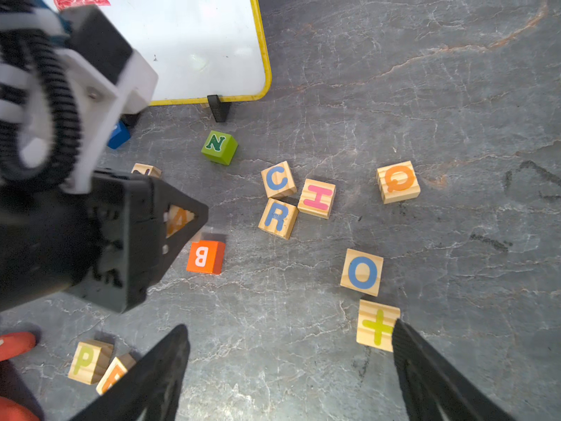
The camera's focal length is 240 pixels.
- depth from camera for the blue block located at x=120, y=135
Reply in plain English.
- 12.7 inches or so.
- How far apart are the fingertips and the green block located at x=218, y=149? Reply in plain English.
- 8.5 inches from the fingertips.
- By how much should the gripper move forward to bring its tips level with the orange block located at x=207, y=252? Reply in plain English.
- Estimated 4.9 inches.
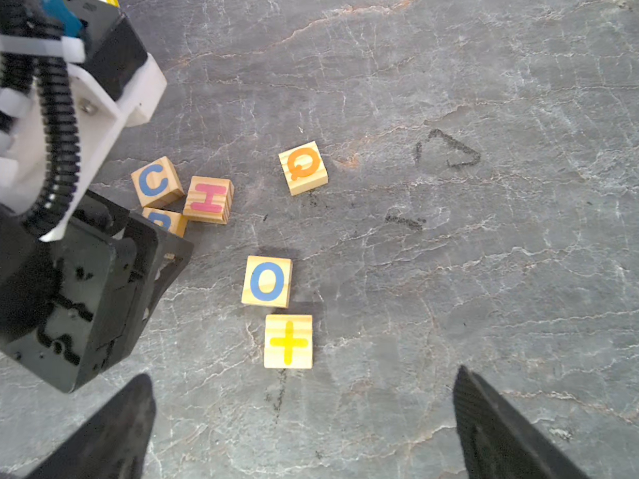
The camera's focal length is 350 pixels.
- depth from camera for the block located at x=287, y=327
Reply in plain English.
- 8.7 inches or so.
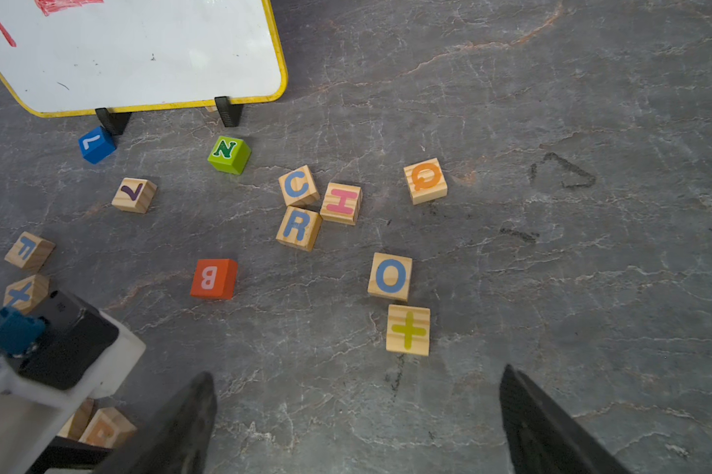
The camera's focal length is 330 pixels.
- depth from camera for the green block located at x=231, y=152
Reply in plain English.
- 12.7 inches or so.
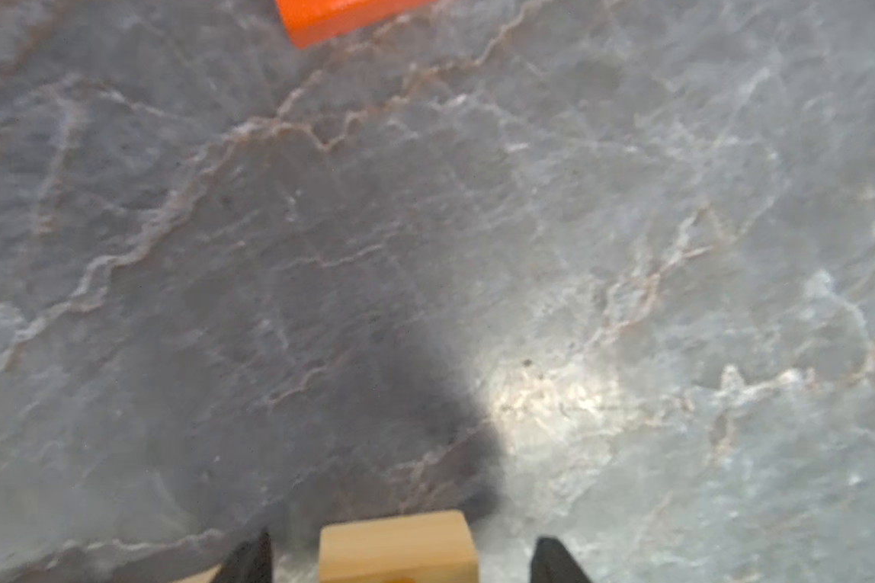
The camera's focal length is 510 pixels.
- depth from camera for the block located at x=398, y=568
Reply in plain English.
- 3.7 inches or so.
